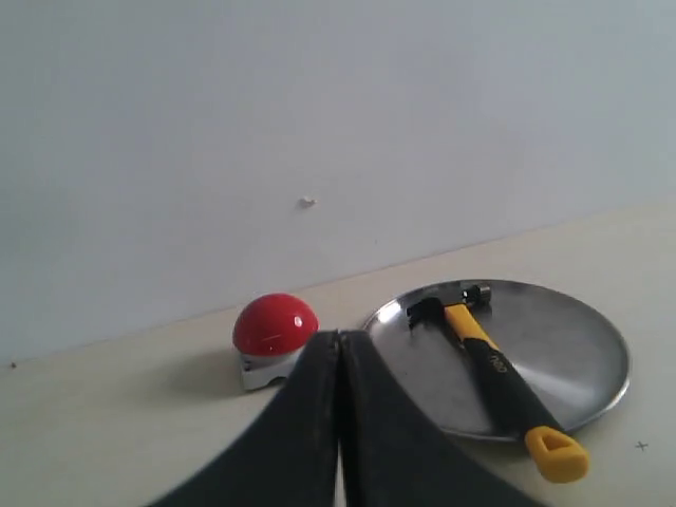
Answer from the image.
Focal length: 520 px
Point (525, 407) appears at a camera distance of 16.0 inches.
Of point (133, 189) and the plate at (576, 349), the more remote from the camera is point (133, 189).
Looking through the camera, the red button at (275, 322) is about 21.3 inches away.
Of point (206, 189) and point (522, 406), the more remote from the camera is point (206, 189).
The red button at (275, 322) and point (473, 59) are 17.4 inches apart.
The image puts point (473, 59) at a depth of 27.8 inches.
